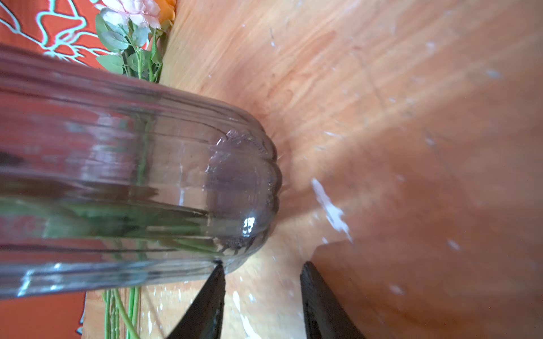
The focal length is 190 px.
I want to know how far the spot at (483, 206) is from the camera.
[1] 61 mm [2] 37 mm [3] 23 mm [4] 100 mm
1
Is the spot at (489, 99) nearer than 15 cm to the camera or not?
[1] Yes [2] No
1
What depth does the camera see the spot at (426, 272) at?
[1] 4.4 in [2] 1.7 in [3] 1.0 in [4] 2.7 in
4
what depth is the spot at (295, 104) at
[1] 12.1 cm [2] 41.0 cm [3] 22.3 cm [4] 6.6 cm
1
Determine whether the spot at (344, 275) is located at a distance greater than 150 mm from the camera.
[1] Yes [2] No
2
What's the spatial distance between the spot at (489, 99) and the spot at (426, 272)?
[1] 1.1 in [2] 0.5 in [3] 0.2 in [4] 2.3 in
4
